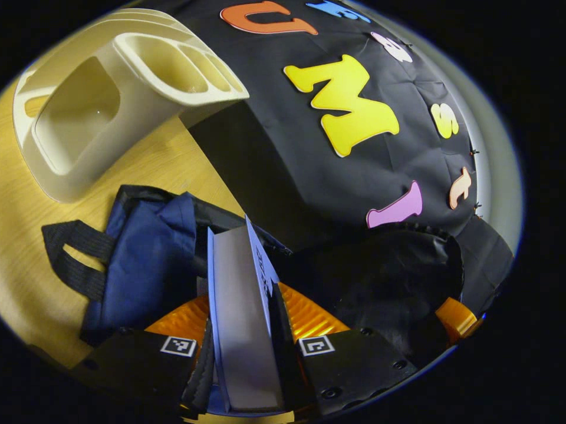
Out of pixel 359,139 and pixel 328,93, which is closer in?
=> Pixel 328,93.
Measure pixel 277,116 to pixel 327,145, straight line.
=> About 165 mm.
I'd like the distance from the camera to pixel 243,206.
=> About 548 mm.
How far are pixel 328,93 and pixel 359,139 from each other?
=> About 182 mm.
